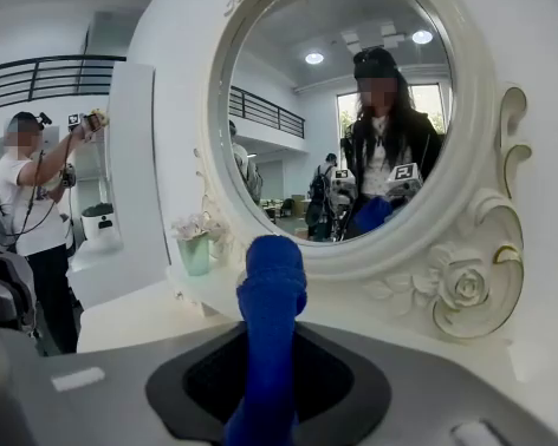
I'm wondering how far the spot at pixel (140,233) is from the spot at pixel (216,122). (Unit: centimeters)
About 85.2 centimeters, straight-line.
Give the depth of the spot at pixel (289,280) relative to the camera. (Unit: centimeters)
About 9.6 centimeters from the camera.
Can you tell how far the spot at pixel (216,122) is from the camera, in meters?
Somewhere near 0.389 meters.
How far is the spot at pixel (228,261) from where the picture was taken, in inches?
The spot at pixel (228,261) sits about 17.6 inches away.
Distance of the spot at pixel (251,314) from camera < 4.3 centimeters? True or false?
False
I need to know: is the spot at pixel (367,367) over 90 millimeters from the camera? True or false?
False
